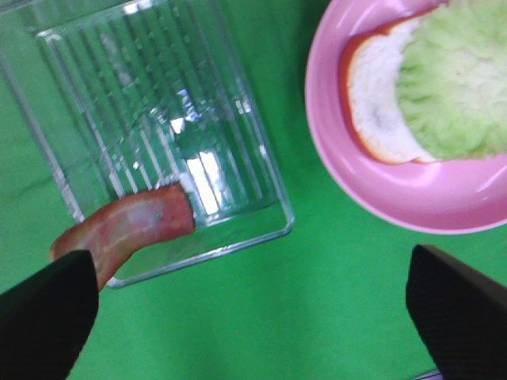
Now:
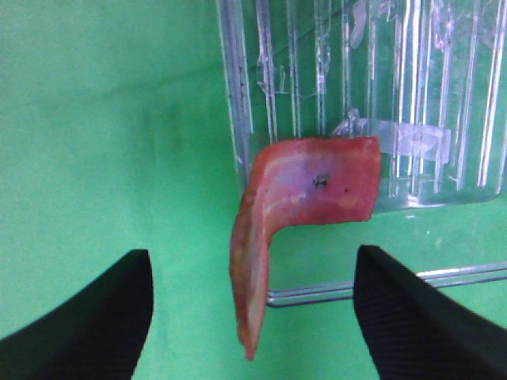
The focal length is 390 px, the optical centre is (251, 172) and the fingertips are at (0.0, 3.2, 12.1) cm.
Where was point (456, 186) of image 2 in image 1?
[245, 202]
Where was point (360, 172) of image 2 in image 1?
[176, 205]
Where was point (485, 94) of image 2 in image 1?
[237, 147]
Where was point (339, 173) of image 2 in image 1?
[165, 209]
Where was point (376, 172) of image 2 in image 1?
[185, 203]
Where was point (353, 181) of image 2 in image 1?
[174, 211]
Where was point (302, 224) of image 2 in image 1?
[155, 243]
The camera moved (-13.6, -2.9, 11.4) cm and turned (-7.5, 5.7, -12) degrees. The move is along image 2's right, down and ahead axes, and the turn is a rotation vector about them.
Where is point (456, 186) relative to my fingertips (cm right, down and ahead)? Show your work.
Same point in image 1: (245, 202)
Lens distortion: small
With the camera's turn undone = (245, 202) rotated by (7.5, -5.7, 12) degrees = (205, 145)
Parallax in x = 205 - 456 = -251 px
Pixels from centre = 205 - 251 = -46 px
Depth = (focal length * move right - pixels from centre * move ahead) / parallax = (390 * (-13.6) - (-46) * 11.4) / (-251) = (-5304 - (-524.4)) / (-251) = -4779.6 / (-251) = 19.0 cm
Right of the camera = (x - centre x) * depth / focal length = (456 - 251) * 19.0 / 390 = 10.0 cm
Down from the camera = (y - centre y) * depth / focal length = (186 - 172) * 19.0 / 390 = 0.7 cm
From the fingertips = (right, down, depth) - fingertips = (10.0, 0.7, 19.0) - (0.0, 3.2, 12.1) = (10.0, -2.5, 6.9) cm
Is that point where the fingertips would close? no
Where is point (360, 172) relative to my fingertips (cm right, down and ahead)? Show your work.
Same point in image 1: (176, 205)
Lens distortion: small
With the camera's turn undone = (176, 205) rotated by (7.5, -5.7, 12) degrees = (135, 134)
Parallax in x = 135 - 360 = -225 px
Pixels from centre = 135 - 251 = -116 px
Depth = (focal length * move right - pixels from centre * move ahead) / parallax = (390 * (-13.6) - (-116) * 11.4) / (-225) = (-5304 - (-1322.4)) / (-225) = -3981.6 / (-225) = 17.7 cm
Right of the camera = (x - centre x) * depth / focal length = (360 - 251) * 17.7 / 390 = 4.9 cm
Down from the camera = (y - centre y) * depth / focal length = (172 - 172) * 17.7 / 390 = 0.0 cm
From the fingertips = (right, down, depth) - fingertips = (4.9, 0.0, 17.7) - (0.0, 3.2, 12.1) = (4.9, -3.2, 5.6) cm
Is that point where the fingertips would close? no
